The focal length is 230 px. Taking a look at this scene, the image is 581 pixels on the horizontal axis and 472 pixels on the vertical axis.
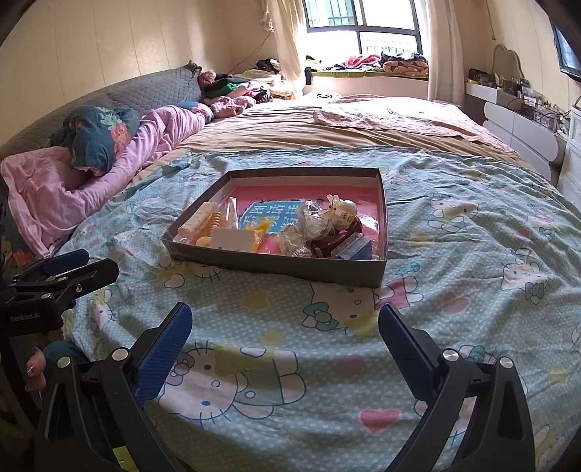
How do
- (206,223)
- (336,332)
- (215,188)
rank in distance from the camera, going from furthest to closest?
(215,188), (206,223), (336,332)

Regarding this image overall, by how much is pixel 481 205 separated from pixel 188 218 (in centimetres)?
51.2

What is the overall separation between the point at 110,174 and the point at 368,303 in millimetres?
854

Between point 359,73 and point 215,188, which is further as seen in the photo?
point 359,73

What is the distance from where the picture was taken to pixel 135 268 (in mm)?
304

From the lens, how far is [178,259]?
1.031ft

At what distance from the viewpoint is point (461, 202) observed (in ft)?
1.010

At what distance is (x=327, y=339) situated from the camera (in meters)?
0.196

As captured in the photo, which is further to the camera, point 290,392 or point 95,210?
point 95,210

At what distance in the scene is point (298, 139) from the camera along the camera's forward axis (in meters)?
0.694

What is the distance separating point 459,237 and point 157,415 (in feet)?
1.359

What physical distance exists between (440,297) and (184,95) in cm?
228.1

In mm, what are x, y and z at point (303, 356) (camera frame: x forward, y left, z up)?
(172, -11, -99)

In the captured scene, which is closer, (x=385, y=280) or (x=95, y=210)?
(x=385, y=280)

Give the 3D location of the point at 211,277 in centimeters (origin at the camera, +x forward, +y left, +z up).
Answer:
(28.3, 10.2, -5.3)

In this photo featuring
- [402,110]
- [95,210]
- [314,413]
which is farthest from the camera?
[402,110]

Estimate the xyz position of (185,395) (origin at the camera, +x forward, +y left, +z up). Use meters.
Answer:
(0.153, 0.092, -0.141)

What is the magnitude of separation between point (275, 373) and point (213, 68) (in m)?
3.049

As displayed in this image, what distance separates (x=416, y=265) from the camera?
24.6cm

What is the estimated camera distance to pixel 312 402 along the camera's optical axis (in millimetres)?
147

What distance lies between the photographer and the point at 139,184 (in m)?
0.625

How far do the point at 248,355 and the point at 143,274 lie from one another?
0.222 m

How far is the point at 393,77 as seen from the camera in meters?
2.052
